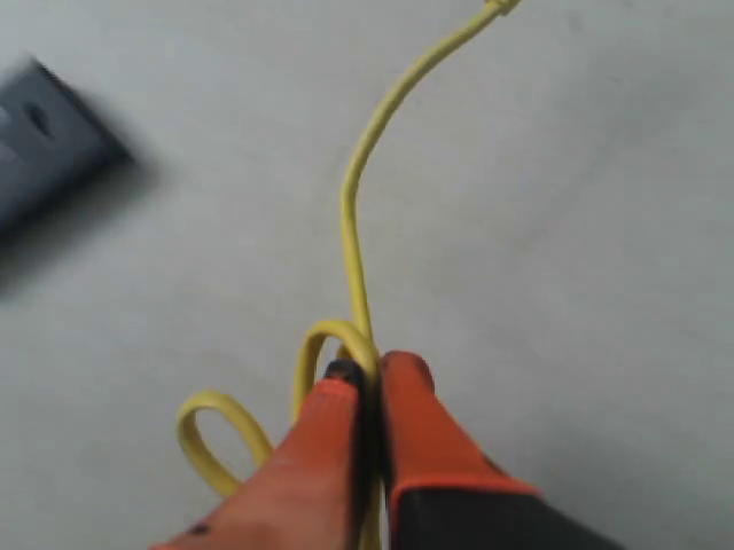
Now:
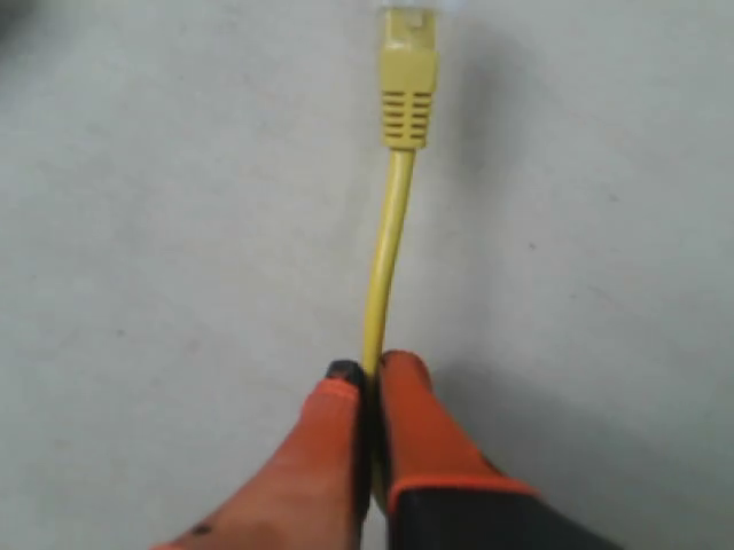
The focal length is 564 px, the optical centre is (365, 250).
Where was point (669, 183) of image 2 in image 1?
[510, 240]
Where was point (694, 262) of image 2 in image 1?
[534, 291]
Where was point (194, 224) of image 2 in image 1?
[207, 263]
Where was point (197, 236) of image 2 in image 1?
[208, 271]
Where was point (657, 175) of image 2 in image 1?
[502, 235]
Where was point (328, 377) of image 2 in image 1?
on the gripper
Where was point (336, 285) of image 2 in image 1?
[296, 304]
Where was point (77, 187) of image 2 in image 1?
[137, 240]
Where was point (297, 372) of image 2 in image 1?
[269, 364]
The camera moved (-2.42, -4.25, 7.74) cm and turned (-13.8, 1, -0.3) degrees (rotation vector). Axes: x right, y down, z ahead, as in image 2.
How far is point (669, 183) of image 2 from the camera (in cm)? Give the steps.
Same point in image 1: (510, 240)
Lens distortion: small
With the camera's turn undone = (510, 240) rotated by (13.8, -1, 0.3) degrees = (505, 102)
Parallax in x = 505 - 669 = -164 px
Pixels from centre = 505 - 365 = 140 px
Depth = (focal length * move right - pixels from centre * move ahead) / parallax = (564 * (-2.42) - 140 * 7.74) / (-164) = (-1364.88 - 1083.6) / (-164) = -2448.48 / (-164) = 14.9 cm
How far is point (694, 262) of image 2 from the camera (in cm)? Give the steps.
Same point in image 1: (534, 291)
Lens distortion: small
With the camera's turn undone = (534, 291) rotated by (13.8, -1, 0.3) degrees = (525, 155)
Parallax in x = 525 - 694 = -169 px
Pixels from centre = 525 - 365 = 160 px
Depth = (focal length * move right - pixels from centre * move ahead) / parallax = (564 * (-2.42) - 160 * 7.74) / (-169) = (-1364.88 - 1238.4) / (-169) = -2603.28 / (-169) = 15.4 cm
